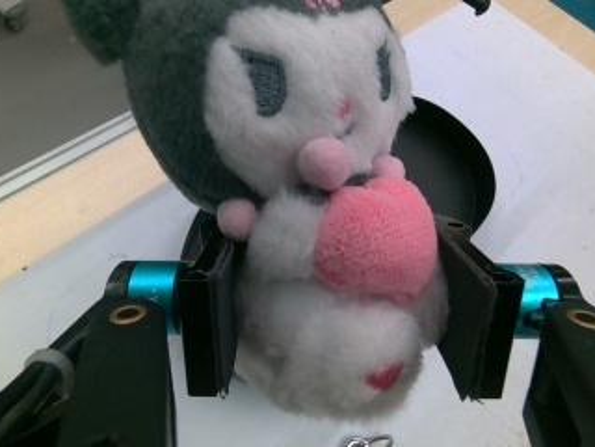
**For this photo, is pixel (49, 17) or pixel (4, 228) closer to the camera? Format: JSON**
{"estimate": "pixel (4, 228)"}

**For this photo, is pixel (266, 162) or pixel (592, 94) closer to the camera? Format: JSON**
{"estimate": "pixel (266, 162)"}

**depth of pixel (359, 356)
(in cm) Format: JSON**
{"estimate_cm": 7.2}

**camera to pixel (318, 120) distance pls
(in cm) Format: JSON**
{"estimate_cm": 6.2}

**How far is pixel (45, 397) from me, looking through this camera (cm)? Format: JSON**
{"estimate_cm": 5.9}

